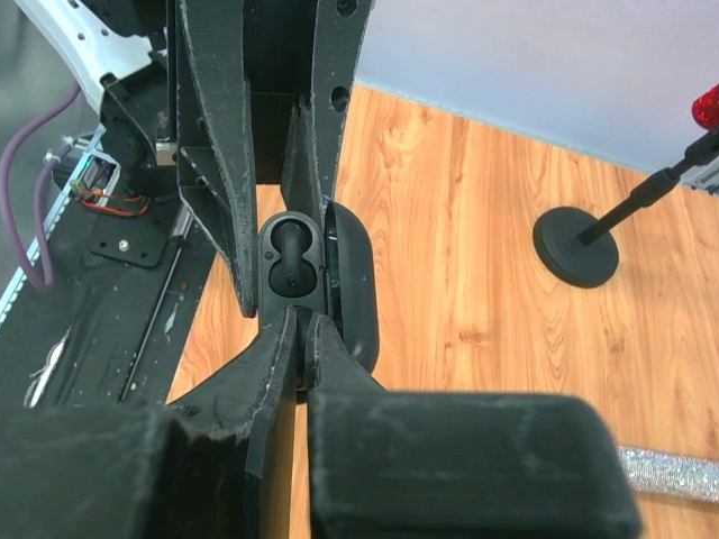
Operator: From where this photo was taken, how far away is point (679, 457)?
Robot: 48.9 centimeters
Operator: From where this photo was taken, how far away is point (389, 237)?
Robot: 55.3 centimeters
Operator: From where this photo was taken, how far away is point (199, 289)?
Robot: 47.0 centimeters
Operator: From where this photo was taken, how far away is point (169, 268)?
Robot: 46.6 centimeters
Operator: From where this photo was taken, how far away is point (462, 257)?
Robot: 56.9 centimeters
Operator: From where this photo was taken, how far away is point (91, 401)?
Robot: 39.1 centimeters
